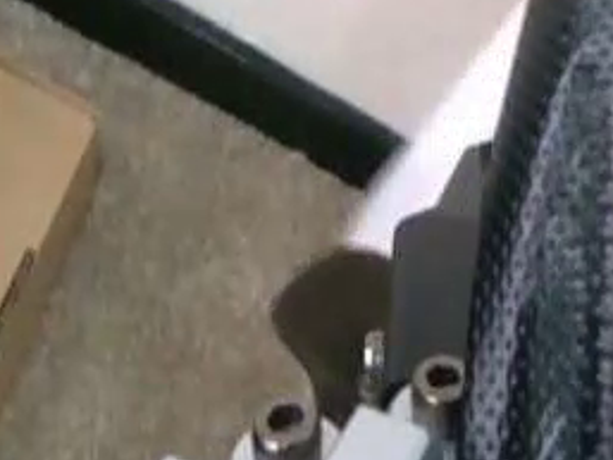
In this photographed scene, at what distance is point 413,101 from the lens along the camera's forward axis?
0.48 meters

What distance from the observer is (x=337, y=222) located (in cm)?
52.0

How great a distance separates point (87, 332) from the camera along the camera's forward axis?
17.44 inches

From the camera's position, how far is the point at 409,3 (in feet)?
1.42

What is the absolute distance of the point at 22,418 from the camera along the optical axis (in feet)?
1.37

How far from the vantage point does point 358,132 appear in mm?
503

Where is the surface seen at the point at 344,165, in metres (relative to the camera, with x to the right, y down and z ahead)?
(0.028, -0.032, 0.523)

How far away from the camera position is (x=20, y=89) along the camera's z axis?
41.9cm

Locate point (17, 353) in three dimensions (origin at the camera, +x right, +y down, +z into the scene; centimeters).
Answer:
(-14.0, 4.6, 41.2)

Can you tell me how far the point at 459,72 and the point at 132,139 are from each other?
0.20 m

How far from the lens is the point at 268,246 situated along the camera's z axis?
497 millimetres

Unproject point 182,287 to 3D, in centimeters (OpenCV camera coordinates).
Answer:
(-7.0, 2.5, 47.0)

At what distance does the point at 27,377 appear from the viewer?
42.5 cm

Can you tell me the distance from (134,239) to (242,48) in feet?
0.35
